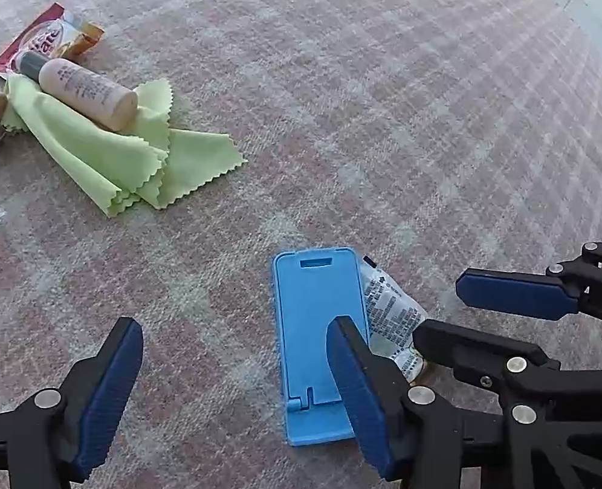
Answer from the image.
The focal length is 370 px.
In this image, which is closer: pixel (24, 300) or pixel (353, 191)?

pixel (24, 300)

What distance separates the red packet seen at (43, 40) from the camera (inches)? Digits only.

6.0

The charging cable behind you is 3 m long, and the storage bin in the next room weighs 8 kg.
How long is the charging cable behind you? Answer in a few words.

3 m long

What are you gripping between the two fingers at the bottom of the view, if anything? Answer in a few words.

Nothing, the fingers are open.

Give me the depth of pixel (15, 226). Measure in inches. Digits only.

5.2

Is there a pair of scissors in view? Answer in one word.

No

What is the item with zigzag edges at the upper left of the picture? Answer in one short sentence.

It is a light green cloth.

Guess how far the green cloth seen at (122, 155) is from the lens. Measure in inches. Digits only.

5.6

